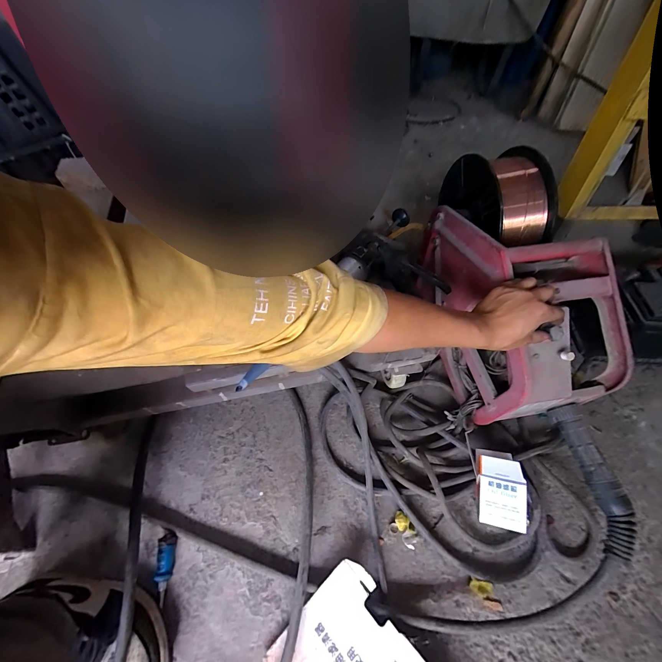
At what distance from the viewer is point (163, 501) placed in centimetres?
54.1

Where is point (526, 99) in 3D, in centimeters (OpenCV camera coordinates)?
(93.0, -109.8, 135.8)

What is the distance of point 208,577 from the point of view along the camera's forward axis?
19.13 inches

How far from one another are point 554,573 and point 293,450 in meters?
0.519

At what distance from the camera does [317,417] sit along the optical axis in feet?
2.083

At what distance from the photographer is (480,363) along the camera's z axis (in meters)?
0.537

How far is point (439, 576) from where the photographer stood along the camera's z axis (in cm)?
50.0

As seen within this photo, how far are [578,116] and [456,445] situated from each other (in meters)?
1.590

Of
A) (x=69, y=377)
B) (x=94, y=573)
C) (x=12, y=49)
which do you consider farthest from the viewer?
(x=12, y=49)

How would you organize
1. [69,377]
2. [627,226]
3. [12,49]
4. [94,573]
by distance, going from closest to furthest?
[69,377]
[94,573]
[12,49]
[627,226]

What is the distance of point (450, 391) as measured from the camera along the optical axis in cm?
65.2

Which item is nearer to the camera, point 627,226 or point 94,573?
point 94,573

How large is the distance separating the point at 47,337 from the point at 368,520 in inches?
22.38

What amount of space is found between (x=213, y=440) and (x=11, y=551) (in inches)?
13.13

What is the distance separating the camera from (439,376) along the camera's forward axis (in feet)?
2.268

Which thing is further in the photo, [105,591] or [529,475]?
[529,475]

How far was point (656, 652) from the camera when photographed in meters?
0.458

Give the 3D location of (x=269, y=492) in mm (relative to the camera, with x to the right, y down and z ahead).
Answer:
(-119, 313, 555)

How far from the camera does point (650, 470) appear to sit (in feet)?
1.983

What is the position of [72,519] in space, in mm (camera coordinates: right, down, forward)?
(-472, 345, 522)

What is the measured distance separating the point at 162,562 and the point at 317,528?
0.260 m

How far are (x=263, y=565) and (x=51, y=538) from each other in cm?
38.3

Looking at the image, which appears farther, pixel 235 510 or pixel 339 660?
pixel 235 510
